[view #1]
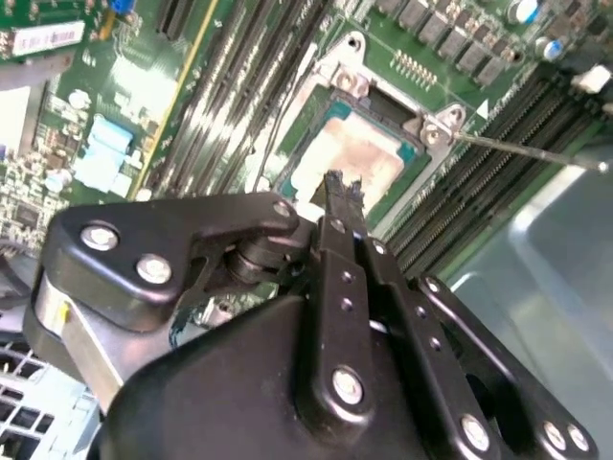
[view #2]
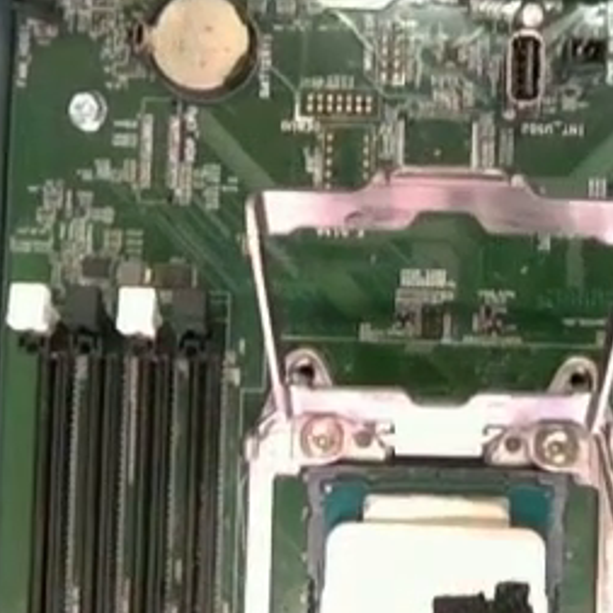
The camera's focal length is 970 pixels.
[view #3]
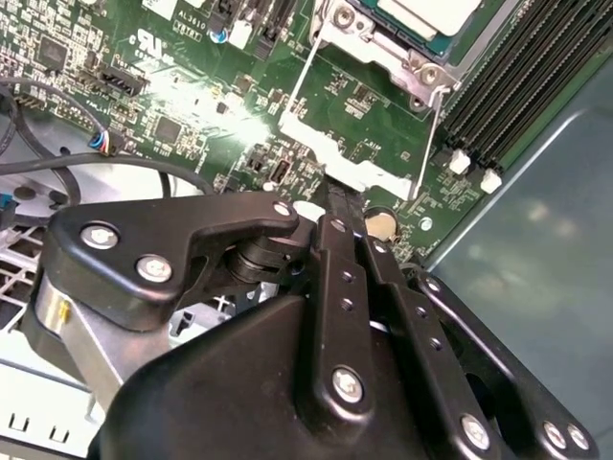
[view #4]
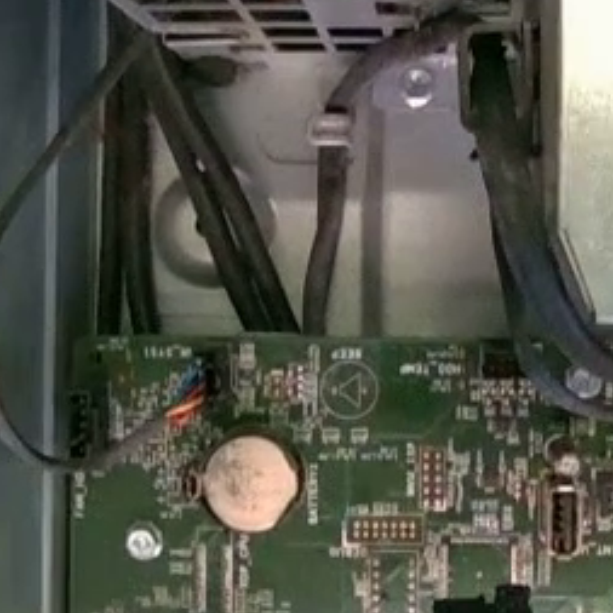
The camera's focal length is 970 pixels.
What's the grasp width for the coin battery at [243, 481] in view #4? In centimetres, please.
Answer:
2.1 centimetres.
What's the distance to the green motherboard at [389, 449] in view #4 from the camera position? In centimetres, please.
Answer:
20.7 centimetres.
